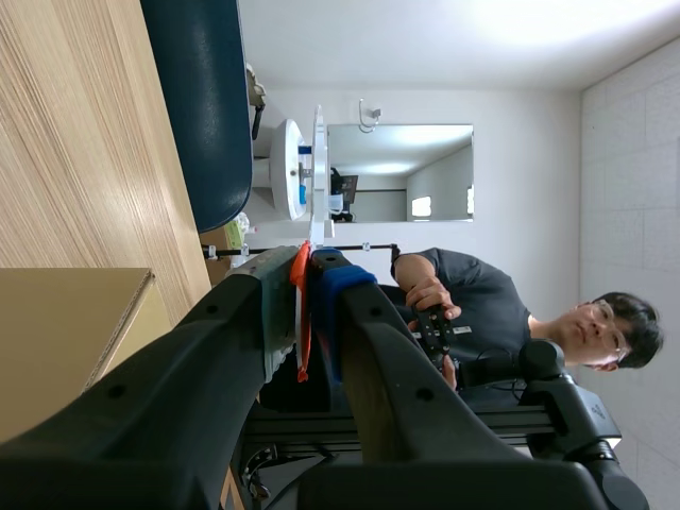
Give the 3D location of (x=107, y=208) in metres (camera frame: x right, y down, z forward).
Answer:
(-0.193, -0.035, 0.334)

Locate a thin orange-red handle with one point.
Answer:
(303, 320)

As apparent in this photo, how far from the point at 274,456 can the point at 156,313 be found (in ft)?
2.564

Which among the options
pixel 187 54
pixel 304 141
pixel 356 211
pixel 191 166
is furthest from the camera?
pixel 356 211

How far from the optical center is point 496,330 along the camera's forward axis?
1.073m

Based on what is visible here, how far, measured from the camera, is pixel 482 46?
6.756ft

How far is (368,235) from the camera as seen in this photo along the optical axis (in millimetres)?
2730

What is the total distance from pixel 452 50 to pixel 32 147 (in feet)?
7.295

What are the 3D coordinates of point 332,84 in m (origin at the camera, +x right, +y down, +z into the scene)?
(-0.088, -1.035, 2.552)

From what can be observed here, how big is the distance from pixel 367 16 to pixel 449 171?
1.332m

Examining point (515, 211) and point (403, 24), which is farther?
point (515, 211)

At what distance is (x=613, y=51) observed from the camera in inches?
82.95

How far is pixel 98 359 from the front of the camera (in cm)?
14.2

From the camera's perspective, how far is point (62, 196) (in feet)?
0.903

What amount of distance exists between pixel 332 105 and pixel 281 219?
80.7cm

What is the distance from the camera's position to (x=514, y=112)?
265.3 centimetres

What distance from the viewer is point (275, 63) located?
2.260 meters

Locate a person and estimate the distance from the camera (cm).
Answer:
(499, 308), 109.6 cm

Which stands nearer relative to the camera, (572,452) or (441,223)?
(572,452)
